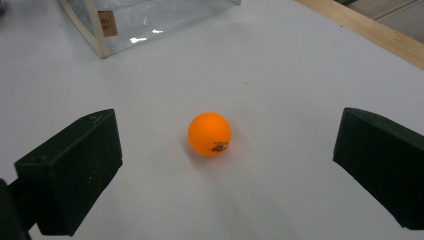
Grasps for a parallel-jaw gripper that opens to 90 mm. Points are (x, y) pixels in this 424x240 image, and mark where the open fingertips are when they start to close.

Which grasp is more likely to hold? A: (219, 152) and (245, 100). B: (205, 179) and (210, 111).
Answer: B

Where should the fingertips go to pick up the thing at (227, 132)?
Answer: [[178, 142], [240, 141]]

